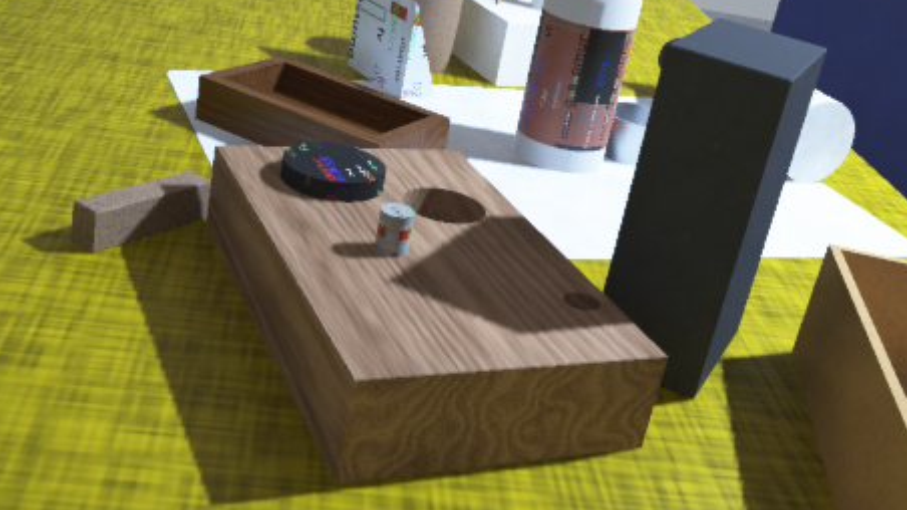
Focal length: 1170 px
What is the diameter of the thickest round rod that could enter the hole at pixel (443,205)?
1.5 inches
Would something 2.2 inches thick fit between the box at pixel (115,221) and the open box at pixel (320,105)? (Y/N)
Y
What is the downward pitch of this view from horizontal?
25 degrees
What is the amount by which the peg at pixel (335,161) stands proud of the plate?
0.4 inches
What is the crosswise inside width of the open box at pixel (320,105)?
2.3 inches
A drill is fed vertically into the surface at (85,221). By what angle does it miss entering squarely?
89 degrees
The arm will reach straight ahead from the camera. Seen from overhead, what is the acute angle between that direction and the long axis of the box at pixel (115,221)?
31 degrees
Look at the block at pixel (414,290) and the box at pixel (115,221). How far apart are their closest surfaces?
0.2 inches
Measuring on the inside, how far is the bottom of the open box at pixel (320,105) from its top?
0.7 inches
